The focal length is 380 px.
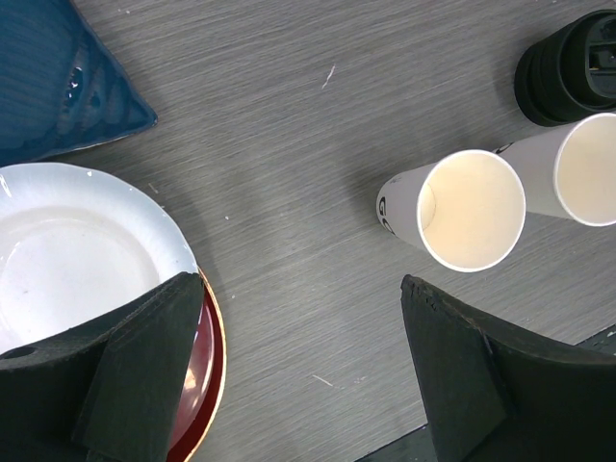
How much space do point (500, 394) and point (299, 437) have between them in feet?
1.16

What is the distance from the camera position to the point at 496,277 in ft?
1.33

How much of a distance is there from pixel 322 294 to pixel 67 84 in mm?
278

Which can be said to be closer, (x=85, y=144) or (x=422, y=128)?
(x=85, y=144)

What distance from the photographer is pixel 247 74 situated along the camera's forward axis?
33.1 centimetres

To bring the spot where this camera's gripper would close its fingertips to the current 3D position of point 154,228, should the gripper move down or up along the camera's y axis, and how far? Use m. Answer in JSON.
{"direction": "up", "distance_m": 0.022}

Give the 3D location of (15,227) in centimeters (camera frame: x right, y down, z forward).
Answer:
(-22.5, -0.4, 28.7)

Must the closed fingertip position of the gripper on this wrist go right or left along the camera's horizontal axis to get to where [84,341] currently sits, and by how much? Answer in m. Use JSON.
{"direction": "left", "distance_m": 0.044}

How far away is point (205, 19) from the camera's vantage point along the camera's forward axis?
0.32 meters

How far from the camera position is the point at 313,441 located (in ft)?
1.25

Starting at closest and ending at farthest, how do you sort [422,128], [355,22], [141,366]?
1. [141,366]
2. [355,22]
3. [422,128]

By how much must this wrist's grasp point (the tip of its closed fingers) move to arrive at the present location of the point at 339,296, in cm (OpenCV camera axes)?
(3.3, 4.4, 22.2)

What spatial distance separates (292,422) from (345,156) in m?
0.27

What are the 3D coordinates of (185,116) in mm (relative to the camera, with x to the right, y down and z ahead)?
(-106, -100, 324)

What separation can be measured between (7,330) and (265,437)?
24.4 centimetres

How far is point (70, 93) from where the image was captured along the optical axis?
11.52 inches

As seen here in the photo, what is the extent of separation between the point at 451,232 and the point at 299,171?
5.80 inches

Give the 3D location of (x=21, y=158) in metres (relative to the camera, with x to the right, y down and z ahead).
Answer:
(-0.220, -0.057, 0.286)

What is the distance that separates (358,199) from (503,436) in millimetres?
299

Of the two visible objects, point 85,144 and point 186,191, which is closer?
point 85,144

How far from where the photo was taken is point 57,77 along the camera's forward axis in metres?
0.29

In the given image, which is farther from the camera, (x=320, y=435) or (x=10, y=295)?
(x=320, y=435)

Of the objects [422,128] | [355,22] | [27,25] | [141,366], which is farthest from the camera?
[422,128]

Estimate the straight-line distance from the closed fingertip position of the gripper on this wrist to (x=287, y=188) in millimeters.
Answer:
209

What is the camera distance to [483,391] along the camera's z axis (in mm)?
80

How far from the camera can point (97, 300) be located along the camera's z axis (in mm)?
313

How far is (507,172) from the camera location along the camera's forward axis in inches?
10.74
